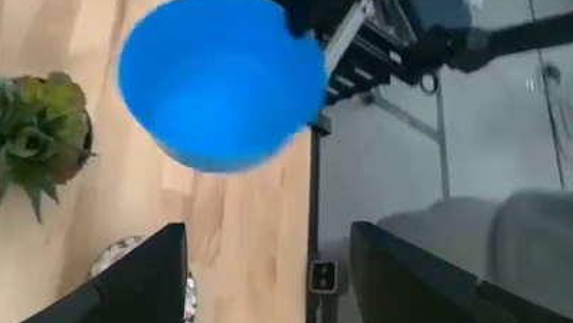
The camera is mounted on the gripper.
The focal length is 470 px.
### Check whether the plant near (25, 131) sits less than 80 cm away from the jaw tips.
Yes.

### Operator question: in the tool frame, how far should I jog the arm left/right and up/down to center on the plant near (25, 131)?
Left by 172 mm; down by 44 mm.

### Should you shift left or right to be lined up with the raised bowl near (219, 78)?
Left.

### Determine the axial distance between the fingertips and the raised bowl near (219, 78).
217 mm.

